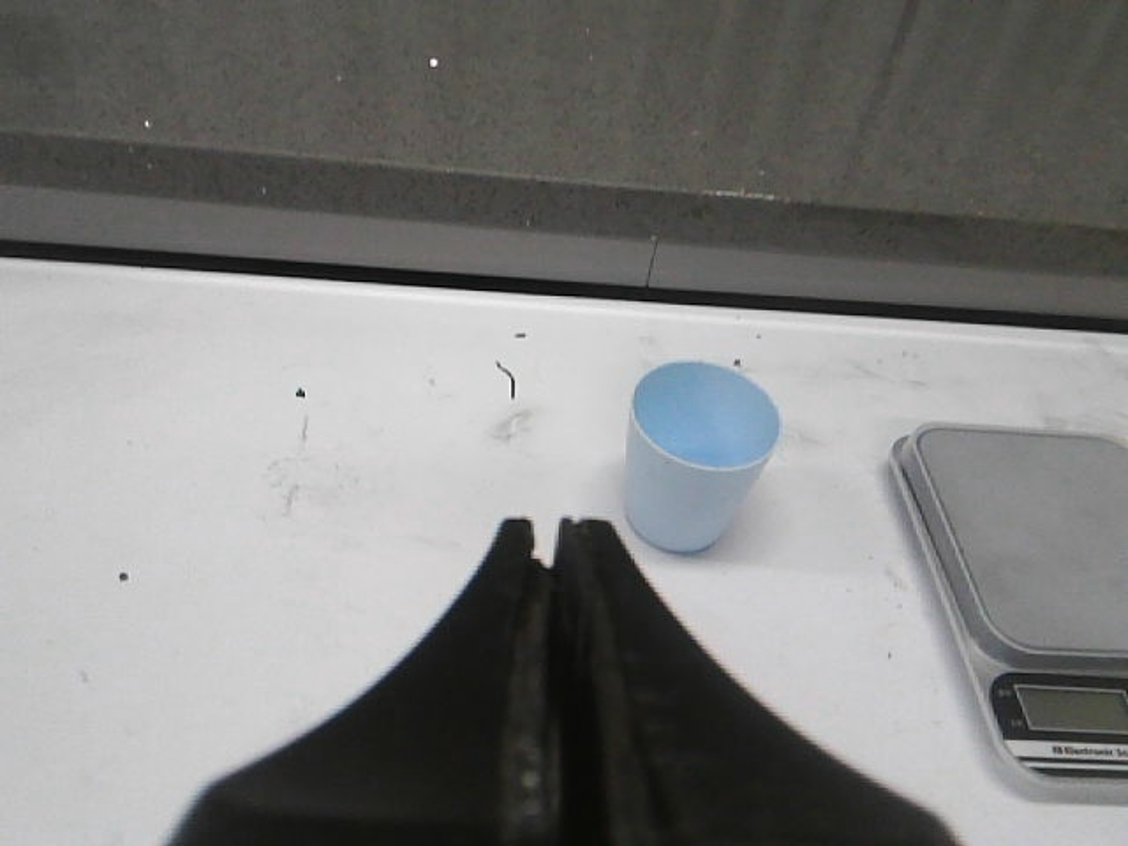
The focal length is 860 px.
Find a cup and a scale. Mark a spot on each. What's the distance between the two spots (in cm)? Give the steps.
Cup: at (702, 432), depth ~ 47.8 cm
Scale: at (1019, 510), depth ~ 45.8 cm
Difference in the image plane ~ 16.8 cm
Depth difference = 47.8 - 45.8 = 2.0 cm
Distance = sqrt(difference in the image plane**2 + depth difference**2) = sqrt(16.8**2 + 2.0**2) = 16.9 cm
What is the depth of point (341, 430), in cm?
50.2
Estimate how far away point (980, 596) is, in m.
0.42
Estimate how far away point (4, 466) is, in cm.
45.9
